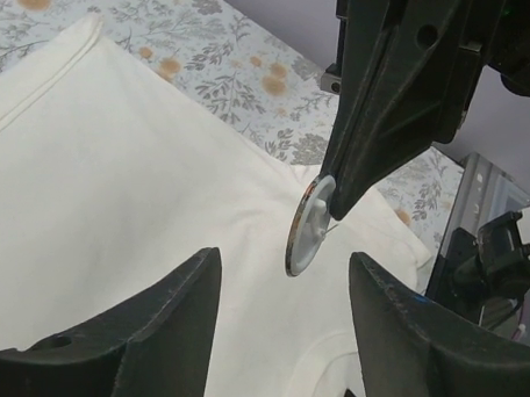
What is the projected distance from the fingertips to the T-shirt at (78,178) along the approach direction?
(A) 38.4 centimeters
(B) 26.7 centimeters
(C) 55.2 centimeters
B
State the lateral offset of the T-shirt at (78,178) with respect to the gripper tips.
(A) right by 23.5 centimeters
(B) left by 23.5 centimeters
B
